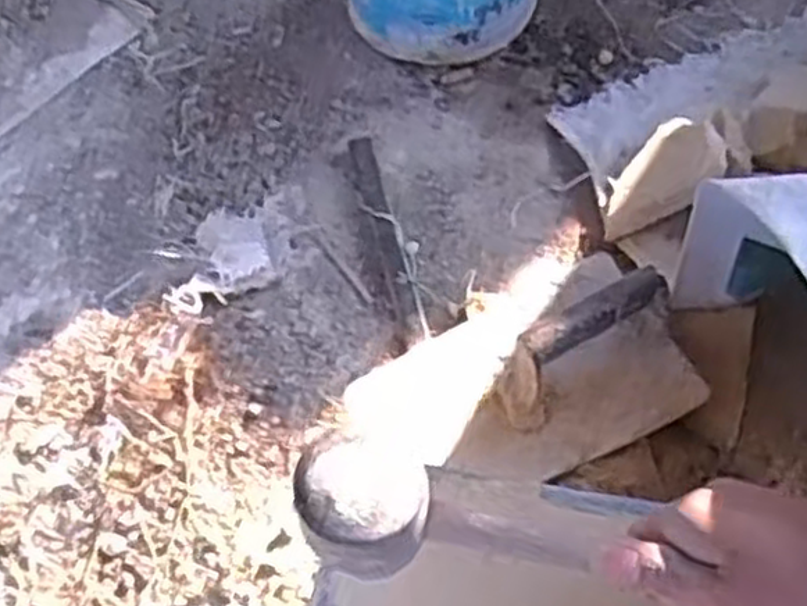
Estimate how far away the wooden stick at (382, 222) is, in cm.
81.4
